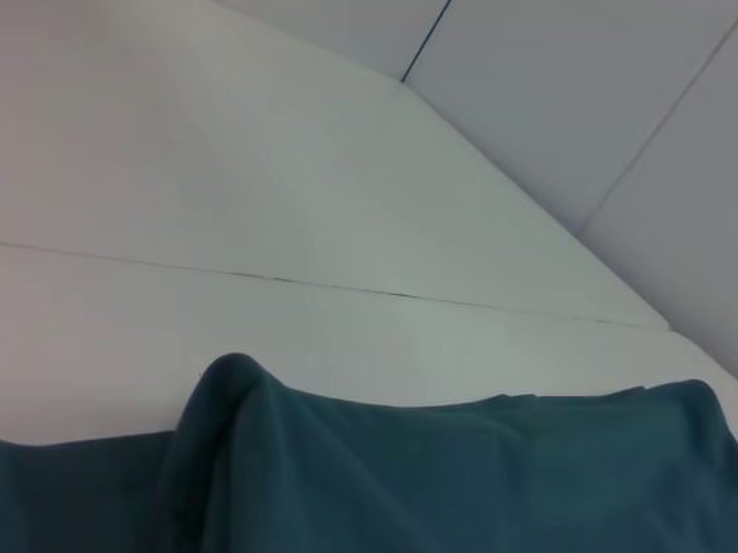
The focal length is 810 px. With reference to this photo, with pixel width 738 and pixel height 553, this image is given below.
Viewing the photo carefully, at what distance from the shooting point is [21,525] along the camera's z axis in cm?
26.6

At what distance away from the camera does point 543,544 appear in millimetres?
421

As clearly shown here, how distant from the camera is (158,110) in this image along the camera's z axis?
641 mm

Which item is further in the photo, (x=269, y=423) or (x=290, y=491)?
(x=290, y=491)

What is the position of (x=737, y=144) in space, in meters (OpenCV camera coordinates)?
(0.422, -0.152, 0.941)

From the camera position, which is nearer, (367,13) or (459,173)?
(459,173)

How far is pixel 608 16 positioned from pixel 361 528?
0.899m

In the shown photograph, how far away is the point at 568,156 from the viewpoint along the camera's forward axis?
3.590 feet

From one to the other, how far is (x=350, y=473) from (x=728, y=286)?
2.307ft

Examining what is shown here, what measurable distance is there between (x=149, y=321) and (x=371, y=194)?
379 millimetres

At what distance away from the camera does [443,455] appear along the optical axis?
439 millimetres

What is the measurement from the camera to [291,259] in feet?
1.790

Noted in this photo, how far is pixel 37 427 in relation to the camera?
0.308 m

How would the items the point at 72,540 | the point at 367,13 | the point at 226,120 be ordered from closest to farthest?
the point at 72,540
the point at 226,120
the point at 367,13

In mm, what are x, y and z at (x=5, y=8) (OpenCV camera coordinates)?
(-288, -213, 646)

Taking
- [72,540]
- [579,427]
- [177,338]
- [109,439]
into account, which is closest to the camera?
[72,540]

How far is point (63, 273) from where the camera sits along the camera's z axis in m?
0.397

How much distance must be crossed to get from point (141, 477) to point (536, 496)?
235 millimetres

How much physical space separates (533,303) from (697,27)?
46.9 cm

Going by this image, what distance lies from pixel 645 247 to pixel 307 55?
505 millimetres

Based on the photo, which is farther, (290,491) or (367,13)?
(367,13)

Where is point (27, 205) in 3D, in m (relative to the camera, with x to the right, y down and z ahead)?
(-0.180, -0.038, 0.430)

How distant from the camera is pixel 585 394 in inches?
24.63
